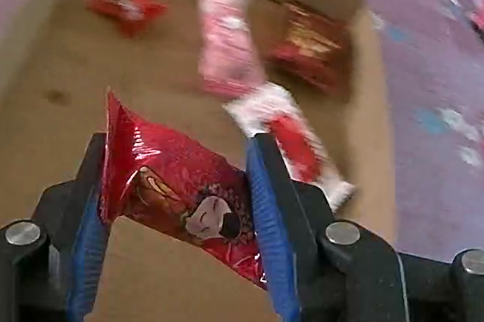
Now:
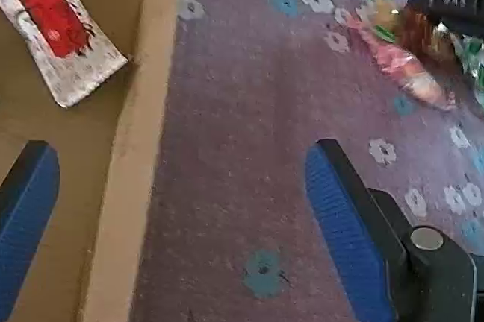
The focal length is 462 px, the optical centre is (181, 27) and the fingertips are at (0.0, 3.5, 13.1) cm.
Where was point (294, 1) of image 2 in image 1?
[438, 120]
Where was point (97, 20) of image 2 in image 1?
[328, 152]
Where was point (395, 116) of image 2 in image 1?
out of view
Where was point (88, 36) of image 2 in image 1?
[323, 166]
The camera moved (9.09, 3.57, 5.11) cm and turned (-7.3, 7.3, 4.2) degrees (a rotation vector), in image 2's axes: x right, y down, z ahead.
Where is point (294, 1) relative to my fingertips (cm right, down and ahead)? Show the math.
Match in image 1: (438, 120)
Lens distortion: too large to triangulate
Depth ≈ 30.0 cm
Right of the camera ≈ 7.5 cm
Down from the camera ≈ -1.8 cm
Offset = (right, down, depth) − fingertips = (7.5, -1.8, 30.0) − (0.0, 3.5, 13.1) = (7.5, -5.3, 16.9) cm
Would the fingertips close on that exact spot? no
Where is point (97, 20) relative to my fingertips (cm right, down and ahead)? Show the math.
Match in image 1: (328, 152)
Lens distortion: large, but it mostly cancels out here
With the camera's turn undone = (328, 152) rotated by (7.3, -7.3, -4.2) degrees = (269, 79)
Parallax in x = 269 − 97 = 172 px
Pixels from centre = 269 − 181 = 88 px
Depth = (focal length × move right − pixels from centre × move ahead) / parallax = (462 × 9.09 − 88 × 5.11) / 172 = (4199.58 − 449.68) / 172 = 3749.9 / 172 = 21.8 cm
Right of the camera = (x − centre x) × depth / focal length = (97 − 181) × 21.8 / 462 = -4.0 cm
Down from the camera = (y − centre y) × depth / focal length = (20 − 27) × 21.8 / 462 = -0.3 cm
Offset = (right, down, depth) − fingertips = (-4.0, -0.3, 21.8) − (0.0, 3.5, 13.1) = (-4.0, -3.8, 8.7) cm
Would the fingertips close on that exact spot? no
